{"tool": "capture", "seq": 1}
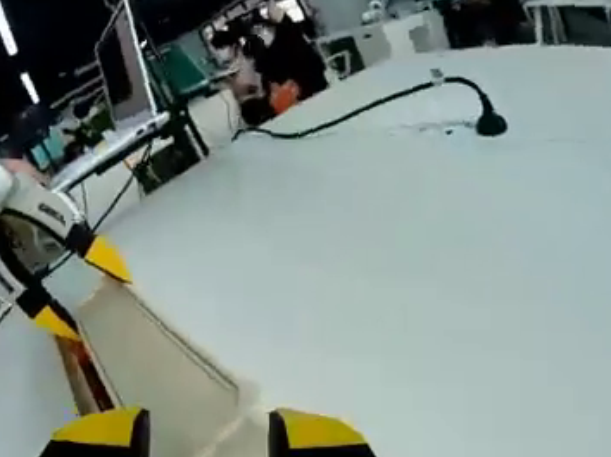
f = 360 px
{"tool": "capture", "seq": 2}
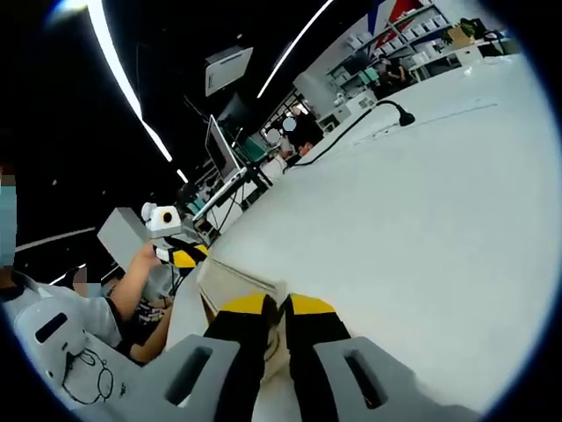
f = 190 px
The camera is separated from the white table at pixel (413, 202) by 5.3 in.
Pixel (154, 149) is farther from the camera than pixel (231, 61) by 42.5 in.
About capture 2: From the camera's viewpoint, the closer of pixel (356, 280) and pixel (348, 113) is pixel (356, 280).
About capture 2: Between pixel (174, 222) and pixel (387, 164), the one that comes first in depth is pixel (387, 164).
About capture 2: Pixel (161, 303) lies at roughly 28.0 in from the camera.
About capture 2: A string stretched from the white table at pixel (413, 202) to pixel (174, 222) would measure 16.3 in.
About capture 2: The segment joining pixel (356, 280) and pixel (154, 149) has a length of 178.4 in.
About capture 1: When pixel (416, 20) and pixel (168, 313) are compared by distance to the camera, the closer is pixel (168, 313).
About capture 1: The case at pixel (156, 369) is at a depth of 7.4 in.
